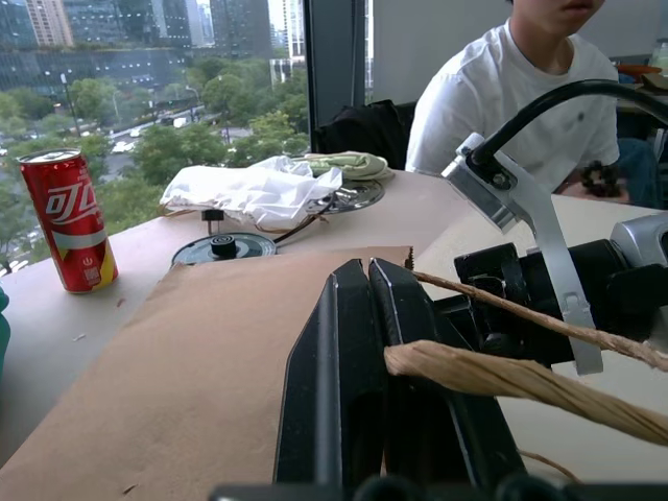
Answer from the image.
The spot at (53, 420) is it farther from camera than the spot at (204, 187)? Yes or no? Answer: No.
From where this photo was taken, how far away is the spot at (110, 421)? (in cm) No need to be exact. Answer: That's 17 centimeters.
Depth estimate for the spot at (212, 442), please. (in cm) No need to be exact. Answer: Roughly 15 centimeters from the viewpoint.
For this image, is the camera closer to the spot at (603, 113) or not, when compared with the spot at (665, 334)? Yes or no? Answer: No.
How much distance separates the camera from the spot at (148, 431)? (in cm) No need to be exact. Answer: It's about 16 centimeters away.
What is the distance between the spot at (665, 334) and the spot at (204, 187), measured point to point? (in cm) No need to be exact. Answer: Around 57 centimeters, point to point.
Give me the direct distance from the spot at (110, 421) to the spot at (603, 113). (in cm) No need to be exact. Answer: ~104 centimeters
